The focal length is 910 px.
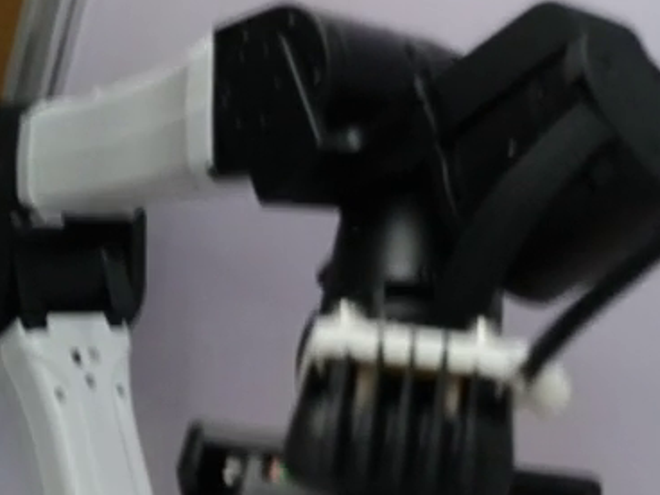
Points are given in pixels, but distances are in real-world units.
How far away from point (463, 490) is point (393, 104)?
0.504 feet

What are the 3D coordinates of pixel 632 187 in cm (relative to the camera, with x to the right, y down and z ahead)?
(7.1, -1.4, 21.0)

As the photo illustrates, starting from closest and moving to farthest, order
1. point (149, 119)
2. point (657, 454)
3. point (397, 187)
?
point (397, 187) → point (149, 119) → point (657, 454)

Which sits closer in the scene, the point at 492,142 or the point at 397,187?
the point at 492,142

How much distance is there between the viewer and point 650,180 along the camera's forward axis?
0.681 feet

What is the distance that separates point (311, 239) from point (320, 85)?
31.2 centimetres

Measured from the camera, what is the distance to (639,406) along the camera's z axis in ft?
1.756

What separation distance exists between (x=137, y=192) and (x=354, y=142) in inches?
5.42

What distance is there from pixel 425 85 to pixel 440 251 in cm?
4.8

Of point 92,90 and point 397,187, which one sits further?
point 92,90

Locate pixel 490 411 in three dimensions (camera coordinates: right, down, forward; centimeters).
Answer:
(2.5, 2.6, 14.3)

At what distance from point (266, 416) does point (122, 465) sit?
0.189m

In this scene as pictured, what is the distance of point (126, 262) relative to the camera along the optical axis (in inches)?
19.56

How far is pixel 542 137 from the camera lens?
21.4cm

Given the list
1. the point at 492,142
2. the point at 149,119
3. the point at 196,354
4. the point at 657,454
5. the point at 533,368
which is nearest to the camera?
the point at 533,368

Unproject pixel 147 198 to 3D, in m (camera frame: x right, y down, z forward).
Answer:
(-0.076, -0.020, 0.376)

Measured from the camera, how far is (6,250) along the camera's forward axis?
44.8cm

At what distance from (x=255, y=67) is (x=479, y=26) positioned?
10.30 inches

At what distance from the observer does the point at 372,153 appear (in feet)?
0.890

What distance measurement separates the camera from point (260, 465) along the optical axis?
21.1cm

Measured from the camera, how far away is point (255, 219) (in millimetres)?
589

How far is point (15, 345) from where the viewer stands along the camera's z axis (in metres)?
0.443

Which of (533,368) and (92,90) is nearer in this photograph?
(533,368)
